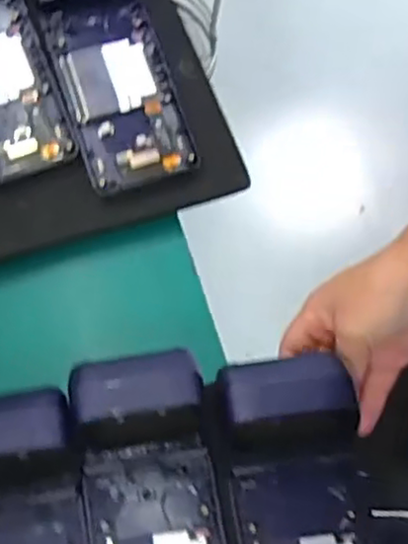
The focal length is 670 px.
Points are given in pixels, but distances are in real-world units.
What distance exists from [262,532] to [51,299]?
8.13 inches

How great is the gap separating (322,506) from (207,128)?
10.52 inches

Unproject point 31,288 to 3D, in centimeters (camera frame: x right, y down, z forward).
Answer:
(-12.5, 1.2, 47.5)

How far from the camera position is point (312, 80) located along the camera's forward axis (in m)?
2.027

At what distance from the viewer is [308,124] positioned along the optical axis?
2.103 m

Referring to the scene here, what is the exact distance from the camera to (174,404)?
1.298 ft

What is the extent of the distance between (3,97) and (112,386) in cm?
23.4

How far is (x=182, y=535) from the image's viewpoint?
41.9 cm

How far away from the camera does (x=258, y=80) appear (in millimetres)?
2001

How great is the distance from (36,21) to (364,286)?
12.22 inches

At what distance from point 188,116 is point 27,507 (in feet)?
0.954

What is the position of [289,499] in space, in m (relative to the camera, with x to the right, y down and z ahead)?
(0.051, 0.138, 0.430)

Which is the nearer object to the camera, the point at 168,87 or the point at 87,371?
the point at 87,371

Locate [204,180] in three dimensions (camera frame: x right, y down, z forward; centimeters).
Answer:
(-0.1, -6.7, 48.4)

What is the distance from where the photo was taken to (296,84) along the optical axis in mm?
2030

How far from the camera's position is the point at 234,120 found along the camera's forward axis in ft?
6.705

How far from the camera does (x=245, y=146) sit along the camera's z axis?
6.853 feet

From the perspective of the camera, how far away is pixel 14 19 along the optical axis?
1.642ft

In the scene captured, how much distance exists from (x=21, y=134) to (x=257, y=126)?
1.672 metres

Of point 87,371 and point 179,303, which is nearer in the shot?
point 87,371
